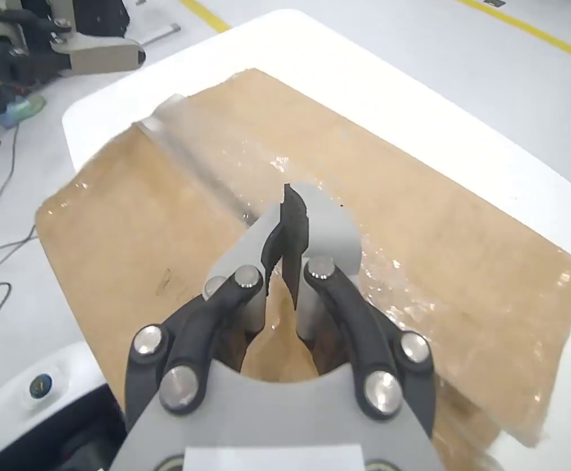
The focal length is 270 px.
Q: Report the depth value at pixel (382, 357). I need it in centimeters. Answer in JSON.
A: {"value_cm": 7}
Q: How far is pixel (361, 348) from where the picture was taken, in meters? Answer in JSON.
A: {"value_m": 0.07}
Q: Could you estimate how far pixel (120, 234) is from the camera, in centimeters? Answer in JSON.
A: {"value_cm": 19}
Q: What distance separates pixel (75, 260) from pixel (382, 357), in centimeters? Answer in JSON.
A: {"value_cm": 20}
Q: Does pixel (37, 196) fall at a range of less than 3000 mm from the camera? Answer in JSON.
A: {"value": true}
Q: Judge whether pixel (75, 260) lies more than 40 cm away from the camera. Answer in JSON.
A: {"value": false}
